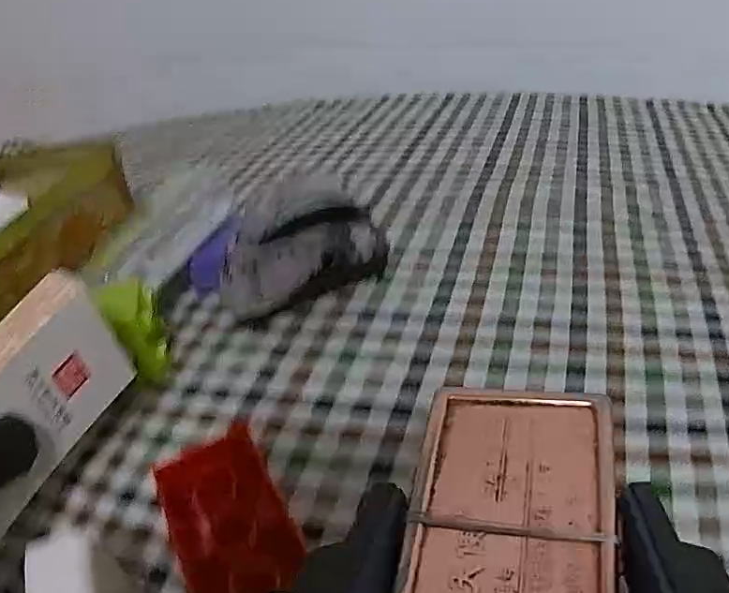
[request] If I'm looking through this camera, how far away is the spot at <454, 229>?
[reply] Approximately 10.9 in.
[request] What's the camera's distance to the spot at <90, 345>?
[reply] Approximately 7.3 in.
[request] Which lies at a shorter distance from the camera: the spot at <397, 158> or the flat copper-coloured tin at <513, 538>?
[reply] The flat copper-coloured tin at <513, 538>.
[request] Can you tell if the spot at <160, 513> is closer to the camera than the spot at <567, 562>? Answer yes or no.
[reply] No.
